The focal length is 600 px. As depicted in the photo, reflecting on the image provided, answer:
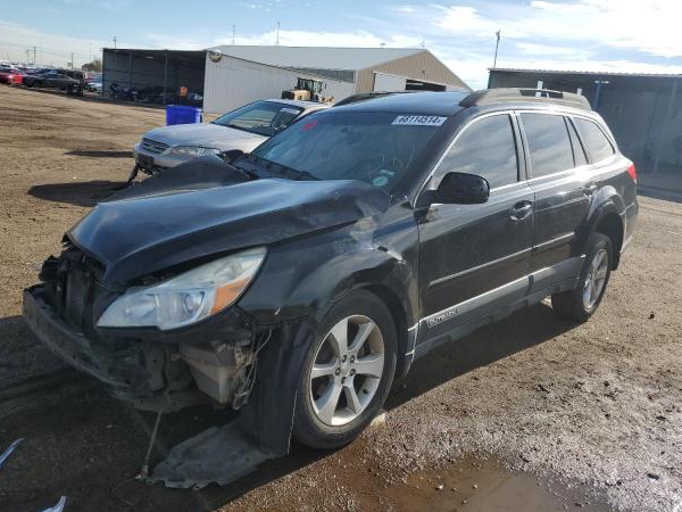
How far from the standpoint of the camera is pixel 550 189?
4.48m

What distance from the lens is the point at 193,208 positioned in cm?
304

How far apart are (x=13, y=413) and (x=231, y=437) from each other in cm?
122

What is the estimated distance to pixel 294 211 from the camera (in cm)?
294

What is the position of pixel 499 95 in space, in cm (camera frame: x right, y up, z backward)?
(114, 116, -435)

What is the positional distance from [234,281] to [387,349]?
1051mm

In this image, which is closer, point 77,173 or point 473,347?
point 473,347

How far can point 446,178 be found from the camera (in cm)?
340

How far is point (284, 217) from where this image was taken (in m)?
2.88

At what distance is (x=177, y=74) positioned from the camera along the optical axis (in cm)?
5480

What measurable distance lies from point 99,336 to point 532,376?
9.92ft

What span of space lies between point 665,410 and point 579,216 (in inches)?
61.6

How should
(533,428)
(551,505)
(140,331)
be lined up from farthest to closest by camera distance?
1. (533,428)
2. (551,505)
3. (140,331)

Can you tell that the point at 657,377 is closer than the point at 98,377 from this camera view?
No

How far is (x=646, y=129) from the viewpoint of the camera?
28.7 metres

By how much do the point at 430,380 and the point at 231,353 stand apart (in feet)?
6.35

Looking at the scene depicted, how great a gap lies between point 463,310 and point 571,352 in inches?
62.6

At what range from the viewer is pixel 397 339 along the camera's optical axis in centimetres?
334

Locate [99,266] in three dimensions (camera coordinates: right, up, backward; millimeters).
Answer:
(-1154, -51, -2869)

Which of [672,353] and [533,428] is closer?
[533,428]

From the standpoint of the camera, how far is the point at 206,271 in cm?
263

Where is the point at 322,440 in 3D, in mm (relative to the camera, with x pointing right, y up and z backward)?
(-95, -938, -3065)

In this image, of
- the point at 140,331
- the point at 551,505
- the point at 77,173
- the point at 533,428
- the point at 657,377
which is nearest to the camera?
the point at 140,331
